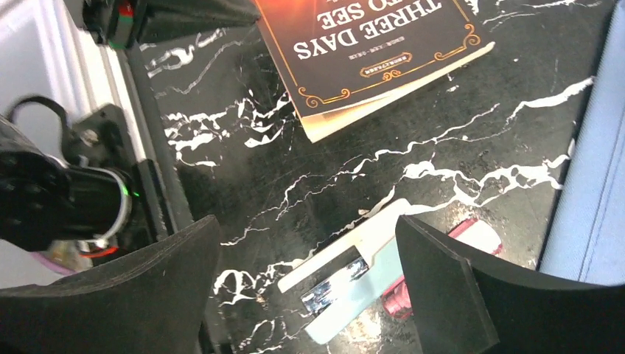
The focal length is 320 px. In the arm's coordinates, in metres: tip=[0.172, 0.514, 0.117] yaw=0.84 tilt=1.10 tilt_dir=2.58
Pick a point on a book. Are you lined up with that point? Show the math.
Book: at (361, 51)
Where the gripper would land if lowered straight down: (347, 229)
Error right in the picture: about 0.019 m
Error up in the picture: about 0.126 m
Picture right, in the arm's axes = (cos(yaw), sin(yaw)) = (cos(0.84), sin(0.84)) = (0.667, 0.745)
Picture up, in the arm's axes = (-sin(yaw), cos(yaw)) = (-0.745, 0.667)
Move = error right * picture right + error up * picture up = 0.019 * (0.667, 0.745) + 0.126 * (-0.745, 0.667) = (-0.081, 0.098) m
Goal = tip + move = (0.172, 0.514) + (-0.081, 0.098) = (0.091, 0.612) m
Distance to move = sqrt((-0.081)^2 + 0.098^2) = 0.127 m
Lined up (within 0.02 m)? 0.127 >= 0.02, so no
